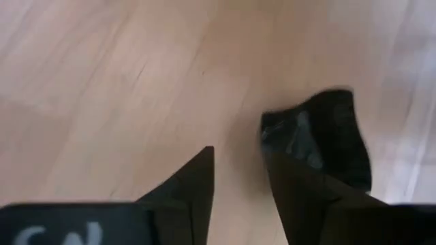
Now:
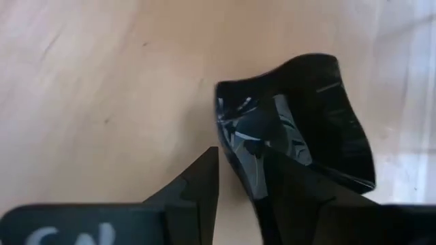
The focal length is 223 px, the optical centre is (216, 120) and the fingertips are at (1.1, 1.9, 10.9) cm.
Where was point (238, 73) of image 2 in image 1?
[273, 99]
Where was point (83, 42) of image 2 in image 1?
[162, 70]
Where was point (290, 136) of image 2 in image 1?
[310, 152]
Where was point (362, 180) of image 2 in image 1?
[360, 181]
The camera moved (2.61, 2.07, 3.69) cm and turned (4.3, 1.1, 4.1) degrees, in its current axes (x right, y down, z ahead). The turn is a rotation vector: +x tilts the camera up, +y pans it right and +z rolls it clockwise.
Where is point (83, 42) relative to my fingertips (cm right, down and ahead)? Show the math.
Match in image 1: (162, 70)
Lens distortion: small
Without the rotation = (162, 70) rotated by (-4.3, -1.1, -4.1) degrees = (155, 91)
Shift in x = 155 - 83 = 72 px
Pixels from centre = 155 - 216 = -61 px
Depth = (focal length * move right - pixels from centre * move ahead) / shift = (223 * 2.61 - (-61) * 3.69) / 72 = (582.03 - (-225.09)) / 72 = 807.12 / 72 = 11.2 cm
Right of the camera = (x - centre x) * depth / focal length = (83 - 216) * 11.2 / 223 = -6.7 cm
Down from the camera = (y - centre y) * depth / focal length = (42 - 120) * 11.2 / 223 = -3.9 cm
From the fingertips = (right, down, depth) - fingertips = (-6.7, -3.9, 11.2) - (1.1, 1.9, 10.9) = (-7.8, -5.8, 0.3) cm
Between the fingers? no
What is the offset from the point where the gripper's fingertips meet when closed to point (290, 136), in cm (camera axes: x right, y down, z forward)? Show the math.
Match in image 1: (310, 152)
Lens distortion: small
Without the rotation = (310, 152) rotated by (-4.3, -1.1, -4.1) degrees = (309, 162)
Shift in y = 162 - 136 = 26 px
Pixels from centre = 162 - 120 = 42 px
Depth = (focal length * move down - pixels from centre * move ahead) / shift = (223 * 2.07 - 42 * 3.69) / 26 = (461.61 - 154.98) / 26 = 306.63 / 26 = 11.8 cm
Right of the camera = (x - centre x) * depth / focal length = (290 - 216) * 11.8 / 223 = 3.9 cm
Down from the camera = (y - centre y) * depth / focal length = (136 - 120) * 11.8 / 223 = 0.8 cm
From the fingertips = (right, down, depth) - fingertips = (3.9, 0.8, 11.8) - (1.1, 1.9, 10.9) = (2.8, -1.1, 0.9) cm
Between the fingers? maybe
